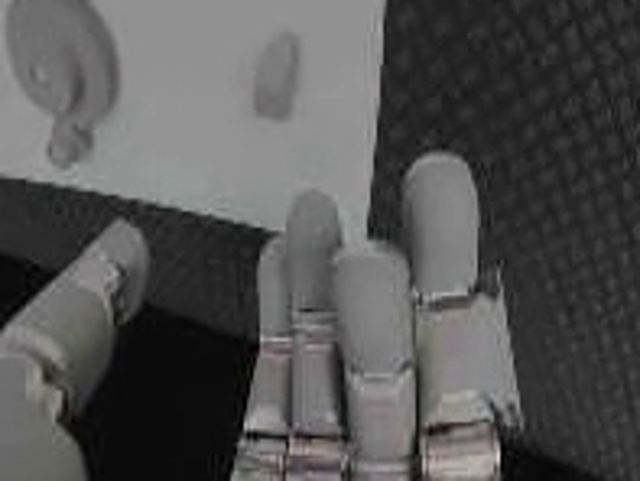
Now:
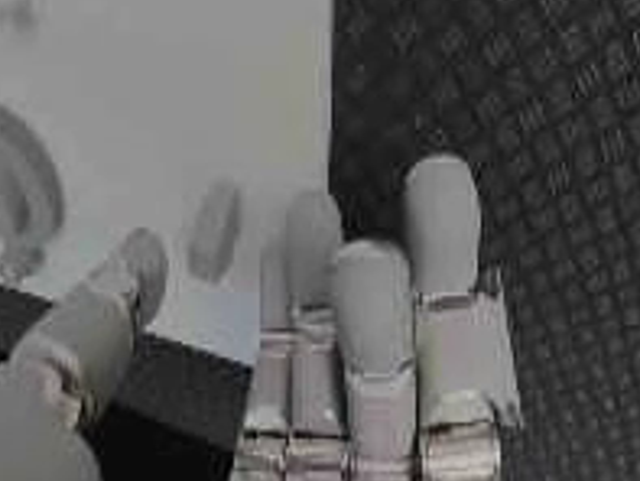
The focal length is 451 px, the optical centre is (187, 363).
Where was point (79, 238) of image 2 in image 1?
[130, 122]
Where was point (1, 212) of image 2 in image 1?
[56, 84]
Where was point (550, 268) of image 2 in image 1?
[591, 121]
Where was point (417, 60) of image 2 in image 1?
out of view
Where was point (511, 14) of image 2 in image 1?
out of view
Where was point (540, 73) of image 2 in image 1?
out of view
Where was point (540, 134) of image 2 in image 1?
out of view
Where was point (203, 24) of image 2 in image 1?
out of view
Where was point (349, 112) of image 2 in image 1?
out of view
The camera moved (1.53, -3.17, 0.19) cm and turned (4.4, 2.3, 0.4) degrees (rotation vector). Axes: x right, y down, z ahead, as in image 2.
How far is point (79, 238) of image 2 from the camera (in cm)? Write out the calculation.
Match in image 1: (130, 122)
Lens distortion: too large to triangulate
Depth ≈ 20.8 cm
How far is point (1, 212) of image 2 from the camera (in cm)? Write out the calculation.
Match in image 1: (56, 84)
Lens distortion: too large to triangulate
Depth ≈ 18.3 cm
